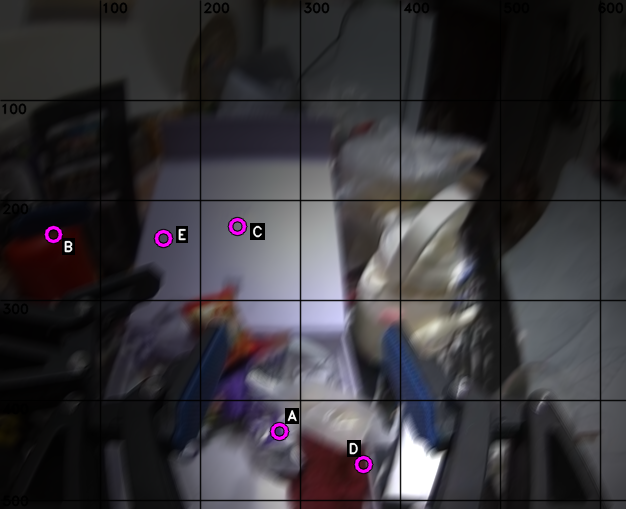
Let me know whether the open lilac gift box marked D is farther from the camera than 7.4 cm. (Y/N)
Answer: Y
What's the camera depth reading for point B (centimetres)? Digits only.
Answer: 21.4
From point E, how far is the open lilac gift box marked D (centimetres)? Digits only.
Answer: 29.2
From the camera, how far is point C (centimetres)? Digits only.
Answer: 31.3
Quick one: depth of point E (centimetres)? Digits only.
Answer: 29.8
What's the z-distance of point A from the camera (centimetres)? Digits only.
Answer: 19.6
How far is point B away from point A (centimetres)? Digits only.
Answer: 28.0
